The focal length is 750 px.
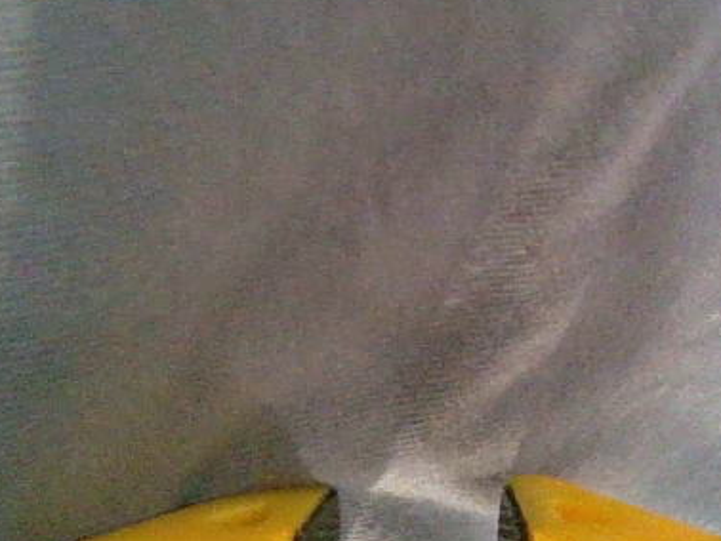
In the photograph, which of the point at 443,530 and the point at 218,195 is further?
the point at 443,530

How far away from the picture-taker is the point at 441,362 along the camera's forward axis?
0.294 ft

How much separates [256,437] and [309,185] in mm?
30

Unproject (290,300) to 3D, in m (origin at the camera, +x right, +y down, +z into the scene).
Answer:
(-0.007, 0.003, 0.081)

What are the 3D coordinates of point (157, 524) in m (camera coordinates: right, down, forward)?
(-0.021, 0.026, 0.079)

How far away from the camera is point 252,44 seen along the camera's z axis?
0.070 m

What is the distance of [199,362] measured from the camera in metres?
0.081

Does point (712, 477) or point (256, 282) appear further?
point (712, 477)

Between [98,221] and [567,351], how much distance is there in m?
0.058

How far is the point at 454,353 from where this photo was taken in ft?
0.294

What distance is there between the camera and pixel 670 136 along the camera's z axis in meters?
0.089

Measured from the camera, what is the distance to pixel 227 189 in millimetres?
74

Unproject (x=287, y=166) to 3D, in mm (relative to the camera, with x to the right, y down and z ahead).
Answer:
(-7, -10, 75)

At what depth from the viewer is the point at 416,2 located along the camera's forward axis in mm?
73

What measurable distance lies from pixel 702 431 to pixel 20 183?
94 millimetres

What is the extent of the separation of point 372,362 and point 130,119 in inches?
1.48

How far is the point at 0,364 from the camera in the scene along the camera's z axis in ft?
0.243

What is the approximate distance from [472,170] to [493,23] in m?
0.016

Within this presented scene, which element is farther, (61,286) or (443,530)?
(443,530)

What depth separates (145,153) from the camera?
0.071 m
